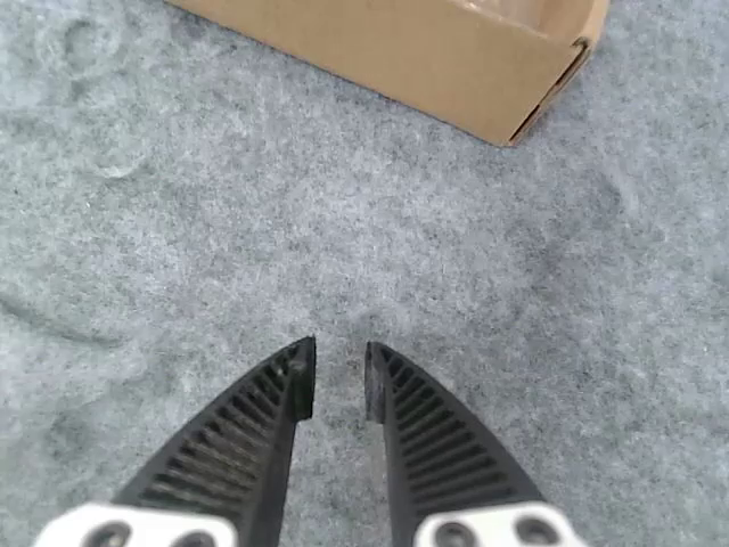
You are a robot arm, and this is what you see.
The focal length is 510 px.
Input: How far would I have to move to get from the spot at pixel (x=532, y=309) to the spot at pixel (x=485, y=381) in a straight line, in cm?
Output: 2.8
Input: Give me the range from the camera to the spot at pixel (x=111, y=301). I need it in cm.
Output: 15.0
Input: Can you measure the spot at pixel (x=644, y=520) to the spot at pixel (x=679, y=393), in cm?
Output: 4.1
